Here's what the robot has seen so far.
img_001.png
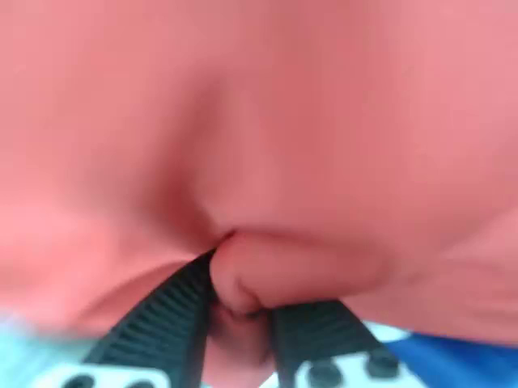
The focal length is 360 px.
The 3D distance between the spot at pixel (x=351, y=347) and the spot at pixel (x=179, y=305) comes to 5 cm.
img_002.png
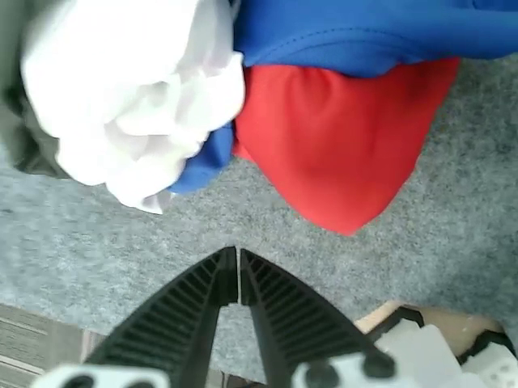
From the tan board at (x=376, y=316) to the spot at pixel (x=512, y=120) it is 14 cm.
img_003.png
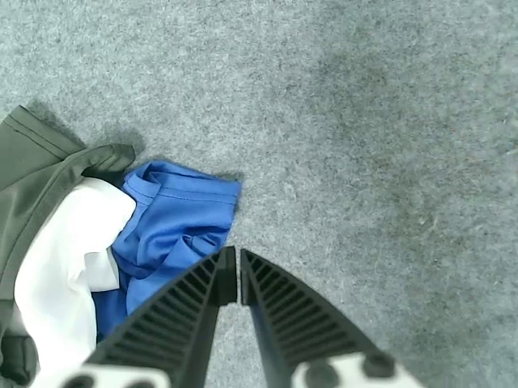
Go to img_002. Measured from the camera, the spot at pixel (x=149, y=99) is 14 cm away.
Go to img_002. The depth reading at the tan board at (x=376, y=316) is 24 cm.
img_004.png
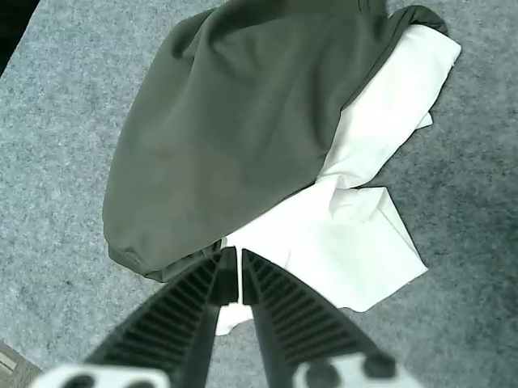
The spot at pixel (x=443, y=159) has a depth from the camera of 28 cm.
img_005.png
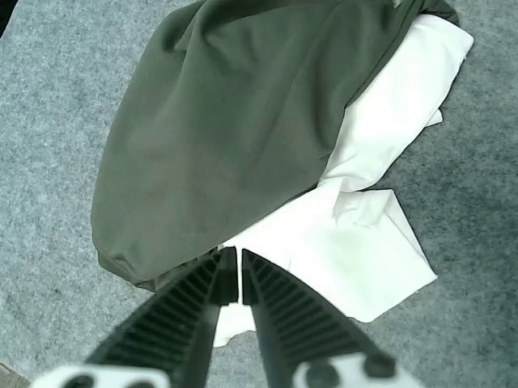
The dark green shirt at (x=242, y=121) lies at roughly 24 cm from the camera.
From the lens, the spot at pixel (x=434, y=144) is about 26 cm away.
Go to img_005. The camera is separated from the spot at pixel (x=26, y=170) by 32 cm.
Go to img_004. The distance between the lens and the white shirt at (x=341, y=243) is 27 cm.
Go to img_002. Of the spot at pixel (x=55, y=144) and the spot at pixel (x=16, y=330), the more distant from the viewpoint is the spot at pixel (x=16, y=330).
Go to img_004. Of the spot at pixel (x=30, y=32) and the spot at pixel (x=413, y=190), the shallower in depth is the spot at pixel (x=413, y=190).
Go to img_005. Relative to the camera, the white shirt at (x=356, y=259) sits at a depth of 25 cm.
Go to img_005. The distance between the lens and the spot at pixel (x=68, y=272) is 30 cm.
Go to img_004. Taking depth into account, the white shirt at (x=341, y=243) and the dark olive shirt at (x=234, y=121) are 12 cm apart.
